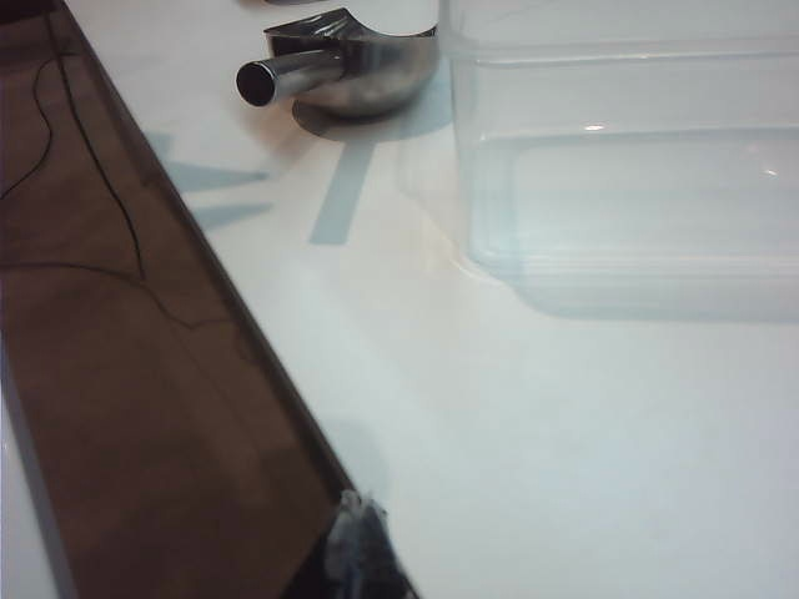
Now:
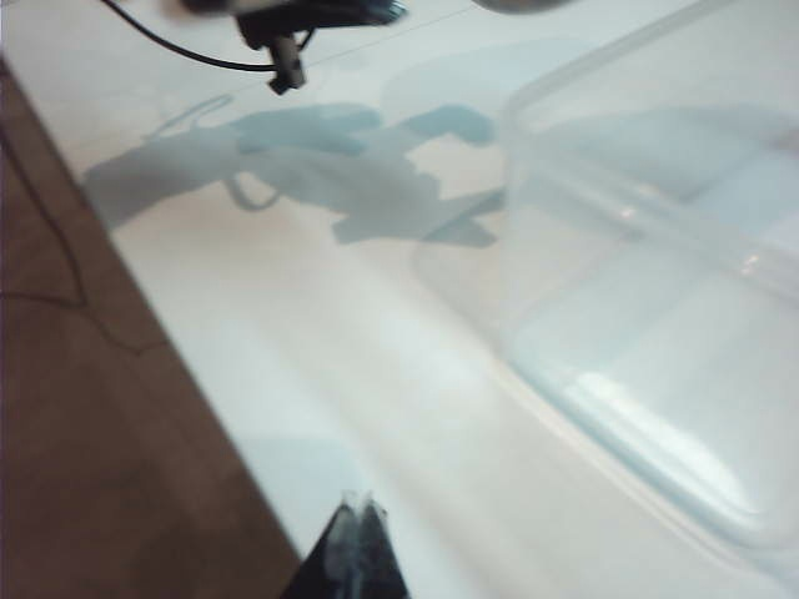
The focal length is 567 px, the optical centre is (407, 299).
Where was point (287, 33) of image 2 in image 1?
moved
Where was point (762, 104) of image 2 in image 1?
out of view
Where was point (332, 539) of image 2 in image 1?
on the gripper
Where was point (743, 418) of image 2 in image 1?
out of view
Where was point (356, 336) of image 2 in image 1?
[433, 326]
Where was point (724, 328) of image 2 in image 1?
out of view
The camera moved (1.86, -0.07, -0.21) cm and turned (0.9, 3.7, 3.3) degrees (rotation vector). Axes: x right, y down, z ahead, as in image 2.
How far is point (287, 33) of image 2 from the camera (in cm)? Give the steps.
Match in image 1: it moved, so can't triangulate
Depth by eye ≈ 27.6 cm
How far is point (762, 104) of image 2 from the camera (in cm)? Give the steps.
Match in image 1: out of view, so can't triangulate
Depth by eye ≈ 36.1 cm
